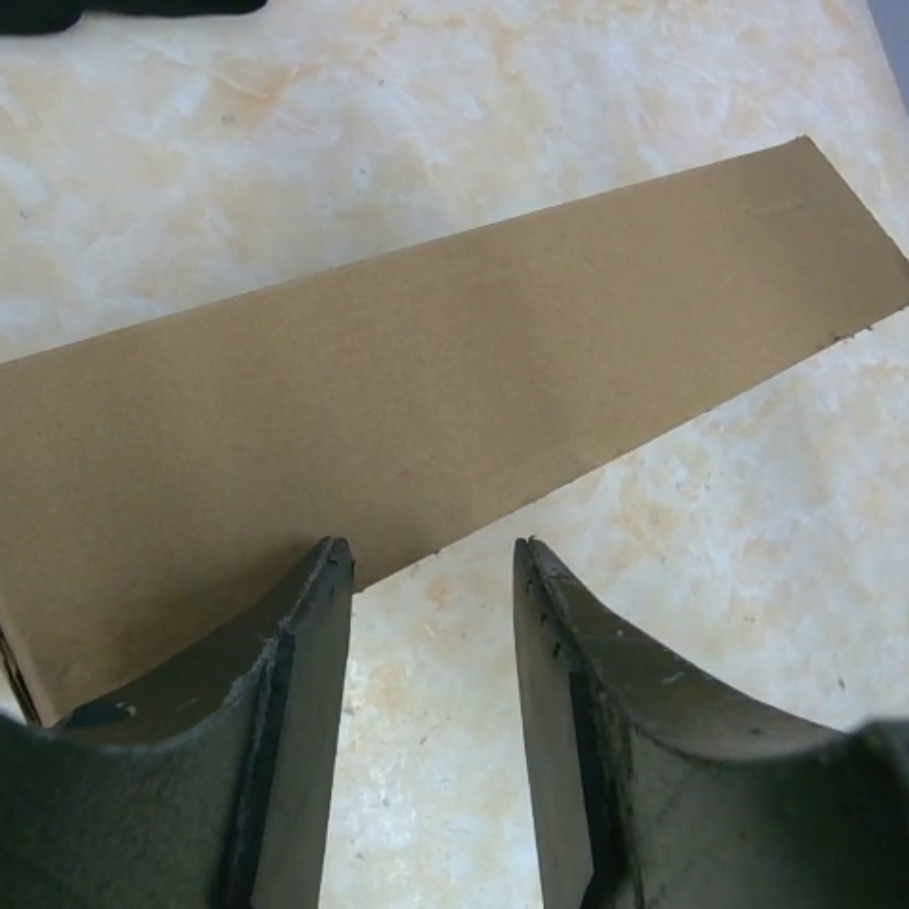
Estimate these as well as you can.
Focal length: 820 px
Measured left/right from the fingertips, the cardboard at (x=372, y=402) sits 1.1 centimeters left.
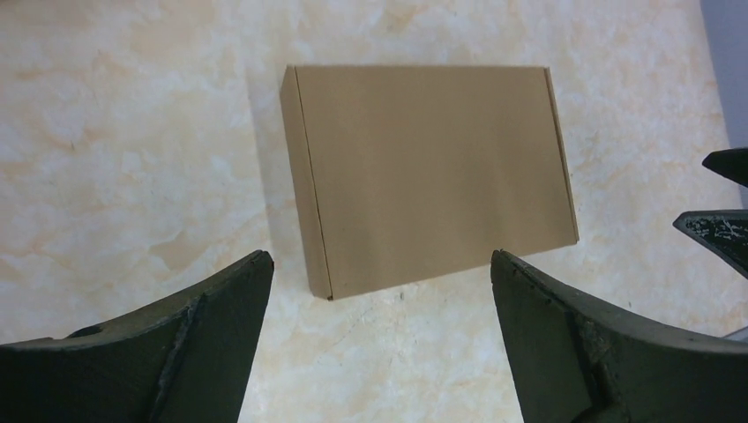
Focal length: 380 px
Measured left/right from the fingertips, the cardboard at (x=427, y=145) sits 4.0 centimeters right.
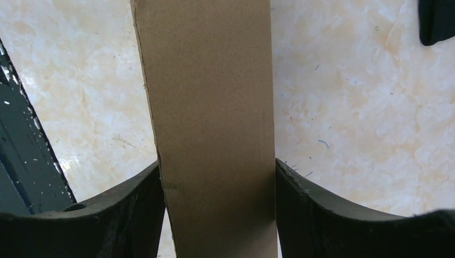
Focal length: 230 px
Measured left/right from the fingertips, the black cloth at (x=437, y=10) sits 24.6 centimeters right.
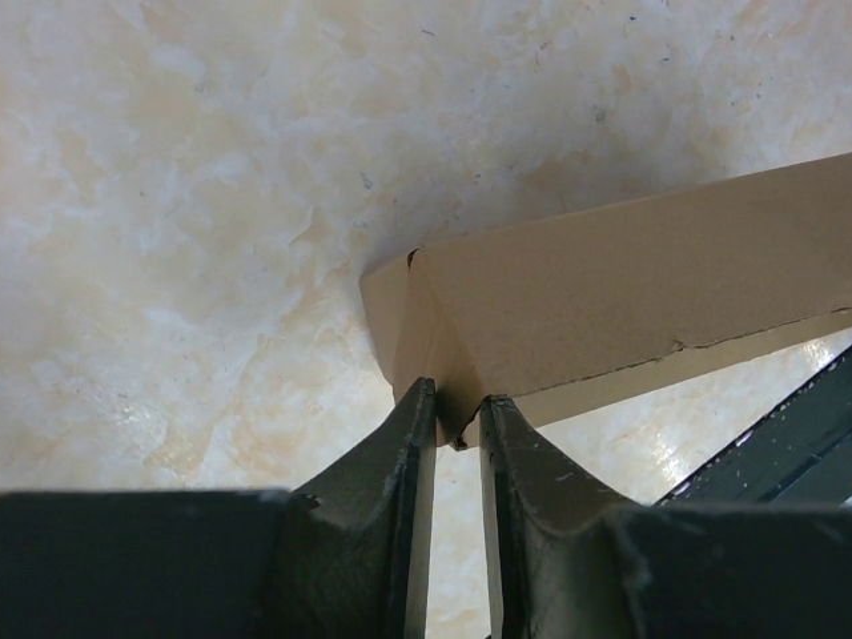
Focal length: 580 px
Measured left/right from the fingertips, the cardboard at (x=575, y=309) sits 3.1 centimeters right.
